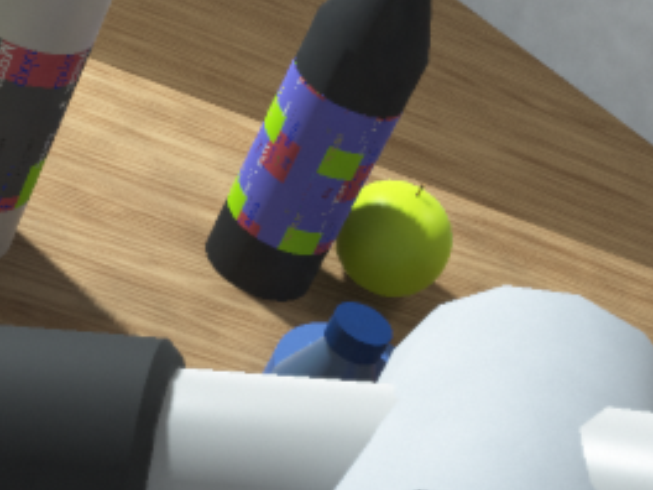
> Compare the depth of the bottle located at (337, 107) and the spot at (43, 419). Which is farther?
Looks like the bottle located at (337, 107).
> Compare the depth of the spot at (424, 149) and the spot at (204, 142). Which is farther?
Looks like the spot at (424, 149).
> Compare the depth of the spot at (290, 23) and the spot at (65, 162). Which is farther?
Looks like the spot at (290, 23).
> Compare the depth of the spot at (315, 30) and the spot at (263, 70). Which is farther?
Looks like the spot at (263, 70).
